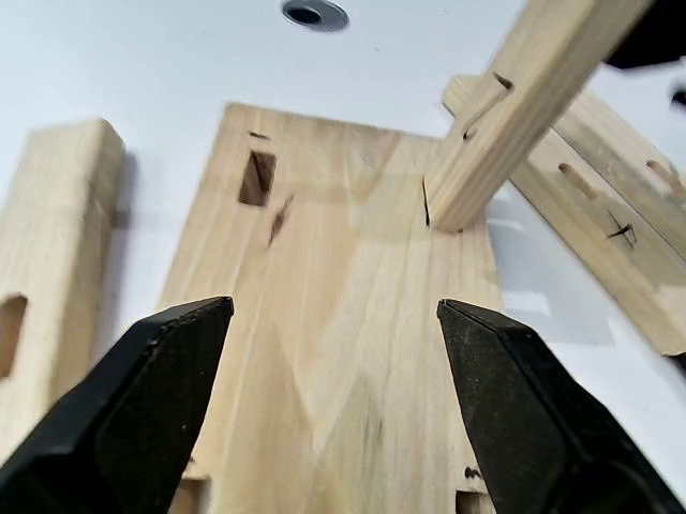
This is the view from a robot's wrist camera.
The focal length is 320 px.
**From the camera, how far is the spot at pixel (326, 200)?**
15.7 cm.

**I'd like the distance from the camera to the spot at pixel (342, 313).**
13.1 cm.

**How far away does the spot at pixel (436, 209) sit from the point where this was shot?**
15.8 cm.

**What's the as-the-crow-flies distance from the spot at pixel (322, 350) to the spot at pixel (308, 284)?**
2.9 cm.

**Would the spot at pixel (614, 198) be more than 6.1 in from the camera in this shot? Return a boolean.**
True

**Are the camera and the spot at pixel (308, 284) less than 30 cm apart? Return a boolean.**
True

